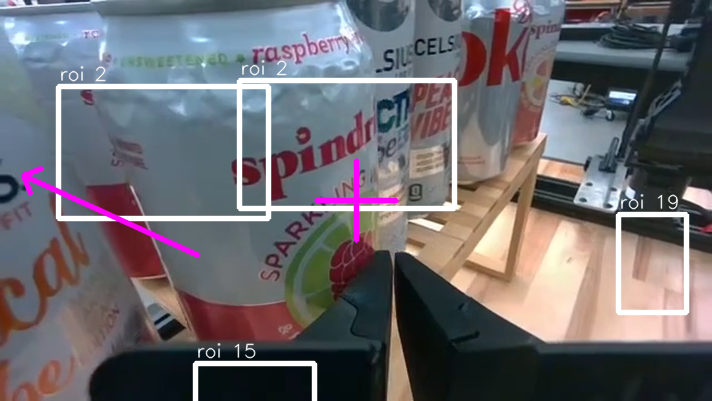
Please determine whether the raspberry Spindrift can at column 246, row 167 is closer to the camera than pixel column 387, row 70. yes
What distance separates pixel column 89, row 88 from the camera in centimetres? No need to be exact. 13 cm
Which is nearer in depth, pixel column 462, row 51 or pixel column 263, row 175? pixel column 263, row 175
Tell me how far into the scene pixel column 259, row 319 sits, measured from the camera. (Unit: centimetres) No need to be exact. 9 cm
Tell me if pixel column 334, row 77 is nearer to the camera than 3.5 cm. no
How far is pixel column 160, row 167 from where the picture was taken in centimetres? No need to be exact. 7 cm
